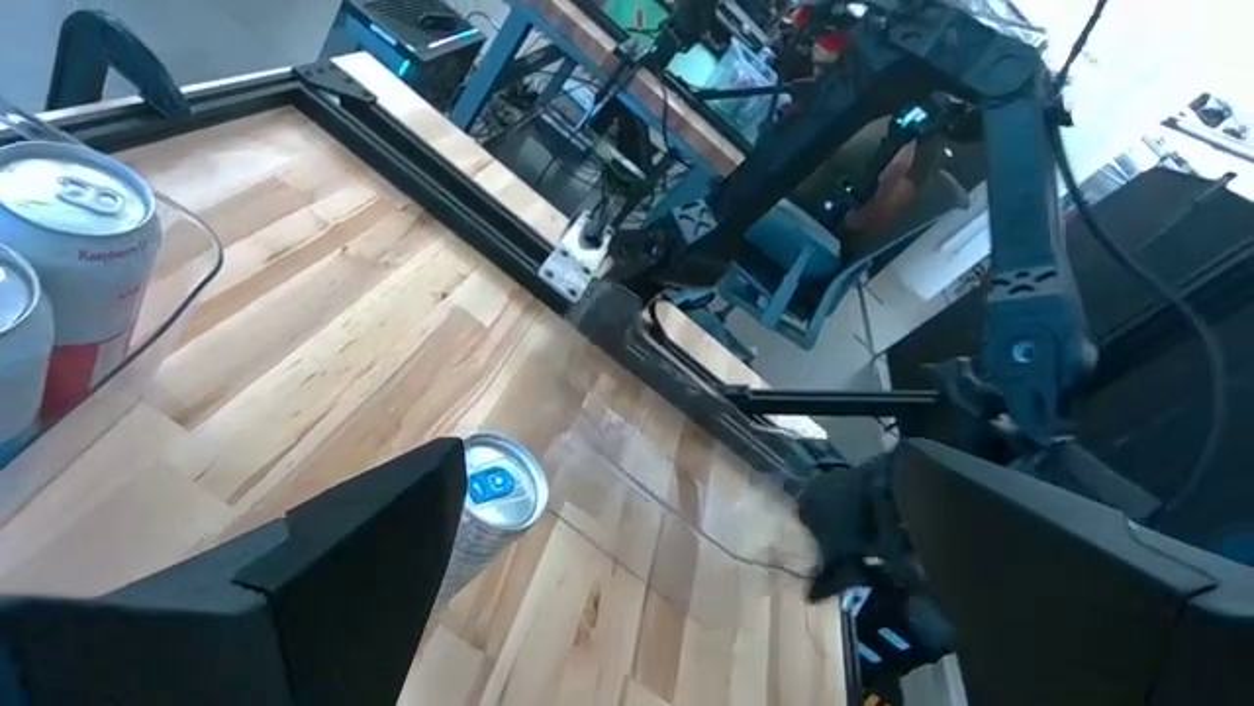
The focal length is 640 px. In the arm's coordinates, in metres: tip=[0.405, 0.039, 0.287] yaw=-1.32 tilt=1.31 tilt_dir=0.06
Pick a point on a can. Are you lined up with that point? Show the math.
Can: pixel (81, 224)
Going straight down, the gripper lands: below the picture
Gap right in the picture ≈ -0.172 m
Gap up in the picture ≈ 0.159 m
Picture right, in the arm's axes = (cos(yaw), sin(yaw)) = (cos(-1.32), sin(-1.32)) = (0.248, -0.969)
Picture up, in the arm's axes = (-sin(yaw), cos(yaw)) = (0.969, 0.248)
Move = gap right × picture right + gap up × picture up = -0.172 × (0.248, -0.969) + 0.159 × (0.969, 0.248) = (0.111, 0.206) m
Target = tip + move = (0.405, 0.039) + (0.111, 0.206) = (0.516, 0.245) m
Length of the move = √(0.111² + 0.206²) = 0.234 m
Lined up (within 0.02 m)? 0.234 ≥ 0.02, so no
